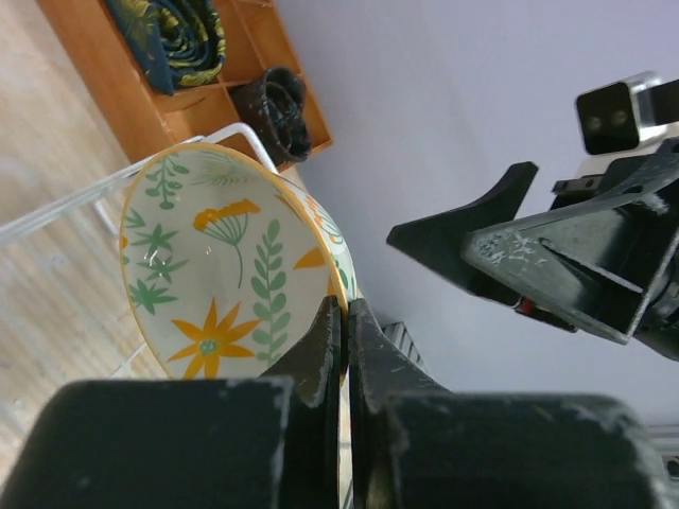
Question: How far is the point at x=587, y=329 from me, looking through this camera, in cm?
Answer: 18.7 cm

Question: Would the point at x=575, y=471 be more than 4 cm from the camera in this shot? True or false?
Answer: false

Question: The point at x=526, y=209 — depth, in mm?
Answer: 534 mm

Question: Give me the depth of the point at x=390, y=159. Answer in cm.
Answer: 55.3 cm

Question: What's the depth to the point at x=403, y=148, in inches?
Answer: 21.3 in

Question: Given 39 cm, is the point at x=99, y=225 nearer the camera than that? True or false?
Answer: true

